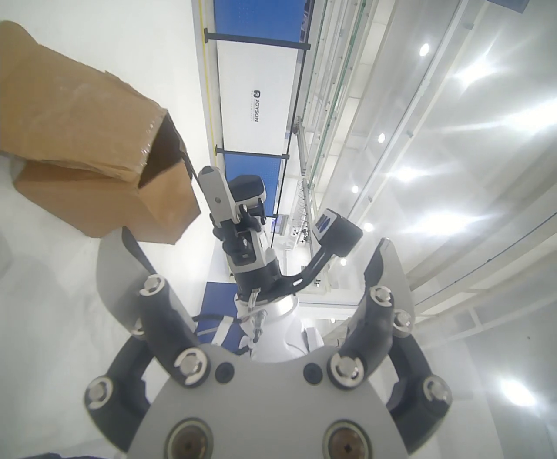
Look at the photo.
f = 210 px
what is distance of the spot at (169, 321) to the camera ~7.1 centimeters.
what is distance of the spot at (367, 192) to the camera ~546.2 centimeters.
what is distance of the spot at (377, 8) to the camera ~401.5 centimeters.
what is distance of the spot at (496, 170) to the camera ~330.6 centimeters.
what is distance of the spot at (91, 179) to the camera ~12.0 centimeters.
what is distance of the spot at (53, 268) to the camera ~14.9 centimeters.
